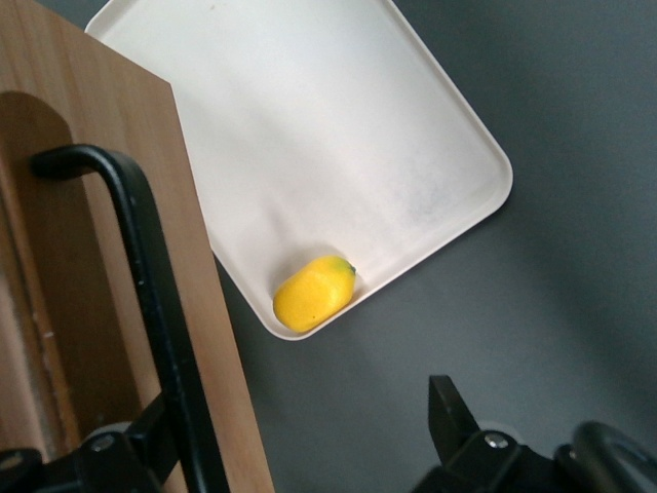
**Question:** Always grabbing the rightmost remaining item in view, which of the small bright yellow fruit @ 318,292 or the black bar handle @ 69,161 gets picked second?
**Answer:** The black bar handle.

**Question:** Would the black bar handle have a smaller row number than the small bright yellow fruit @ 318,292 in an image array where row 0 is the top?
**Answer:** Yes.

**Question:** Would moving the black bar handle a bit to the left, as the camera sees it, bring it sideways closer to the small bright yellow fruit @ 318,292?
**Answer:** No.

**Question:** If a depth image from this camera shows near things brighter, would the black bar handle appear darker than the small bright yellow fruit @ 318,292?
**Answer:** No.

